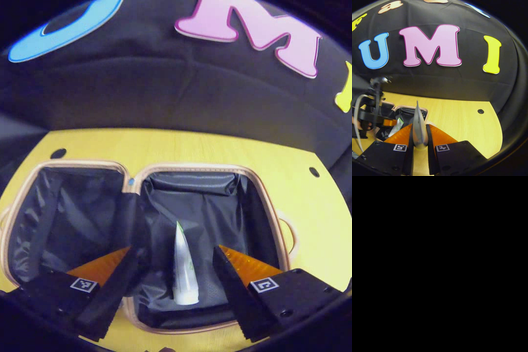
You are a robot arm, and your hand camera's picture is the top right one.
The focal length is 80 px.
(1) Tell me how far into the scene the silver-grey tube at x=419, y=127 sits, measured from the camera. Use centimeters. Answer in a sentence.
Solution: Relative to the camera, the silver-grey tube at x=419, y=127 sits at a depth of 8.8 cm.
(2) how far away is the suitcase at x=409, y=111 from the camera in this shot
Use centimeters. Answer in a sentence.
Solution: From the lens, the suitcase at x=409, y=111 is about 46.3 cm away.
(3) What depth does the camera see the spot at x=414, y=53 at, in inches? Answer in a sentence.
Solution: The spot at x=414, y=53 appears at a camera distance of 16.8 in.
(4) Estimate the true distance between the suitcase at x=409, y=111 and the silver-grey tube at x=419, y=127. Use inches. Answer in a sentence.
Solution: Measured point to point, the suitcase at x=409, y=111 and the silver-grey tube at x=419, y=127 are 16.8 in apart.
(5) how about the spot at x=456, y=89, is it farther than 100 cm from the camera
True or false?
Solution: False
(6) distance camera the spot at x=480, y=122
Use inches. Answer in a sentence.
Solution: The camera sees the spot at x=480, y=122 at a depth of 17.4 in.
